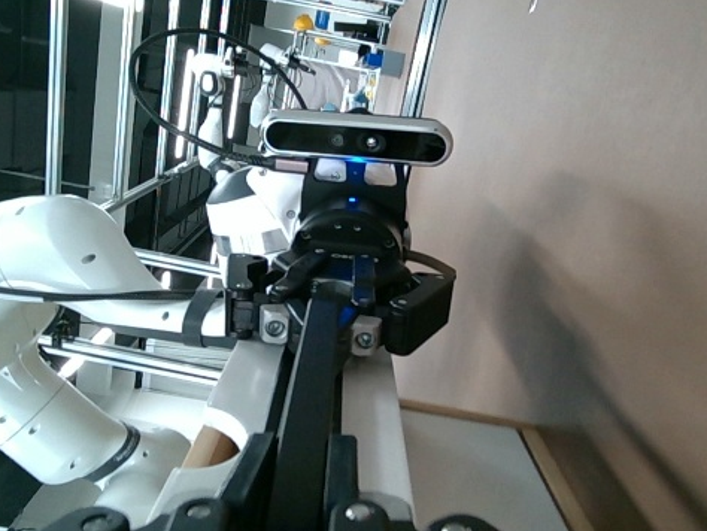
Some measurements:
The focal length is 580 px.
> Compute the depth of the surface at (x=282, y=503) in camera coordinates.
13.3 cm
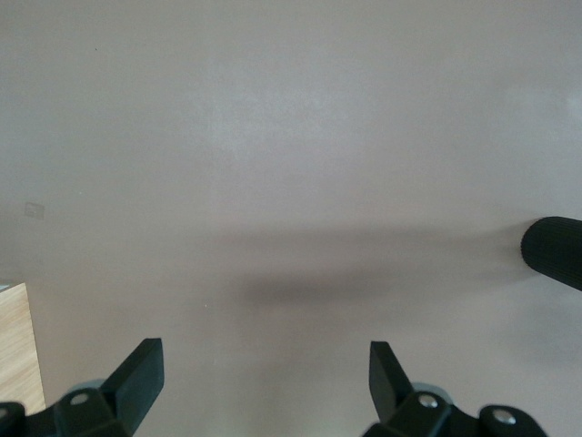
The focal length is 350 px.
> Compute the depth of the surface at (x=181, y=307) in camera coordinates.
57.2 cm
